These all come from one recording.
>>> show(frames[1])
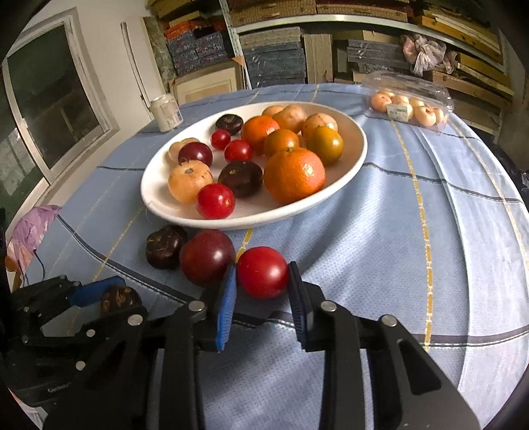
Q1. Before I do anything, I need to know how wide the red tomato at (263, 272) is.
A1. Roughly 30 mm.

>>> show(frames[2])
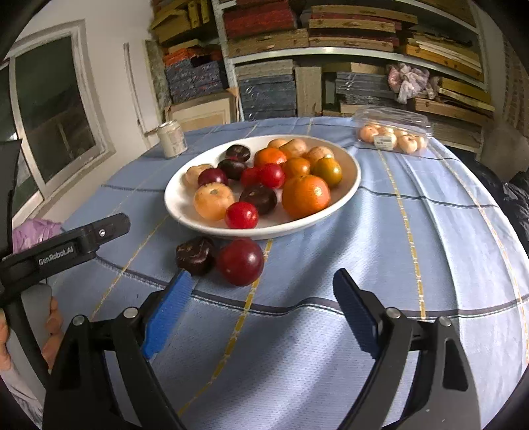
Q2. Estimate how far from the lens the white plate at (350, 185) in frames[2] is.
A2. About 209 mm.

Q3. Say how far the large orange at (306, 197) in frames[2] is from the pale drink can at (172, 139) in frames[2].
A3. Roughly 418 mm.

